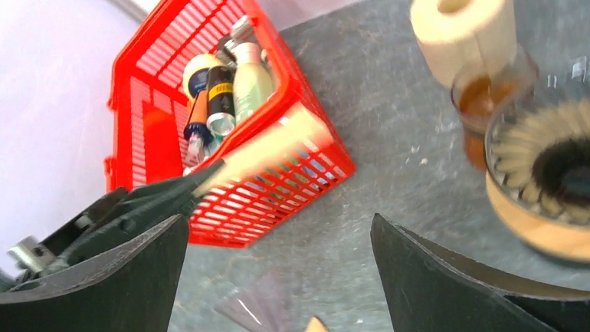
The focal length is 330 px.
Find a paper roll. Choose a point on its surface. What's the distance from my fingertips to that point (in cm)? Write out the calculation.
Where the fingertips would meet: pixel (278, 224), depth ≈ 14.9 cm
Paper roll: pixel (463, 28), depth ≈ 37.2 cm
Ahead = object depth − fingertip depth = 37.2 − 14.9 = 22.3 cm
Right of the fingertips ≈ 20.8 cm
Down from the fingertips ≈ -19.5 cm
Straight-line distance = √(ahead² + right² + down²) = √(22.3² + 20.8² + (-19.5)²) = 36.2 cm
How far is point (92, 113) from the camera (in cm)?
73.9
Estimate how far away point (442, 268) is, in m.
0.086
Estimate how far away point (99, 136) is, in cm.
75.1
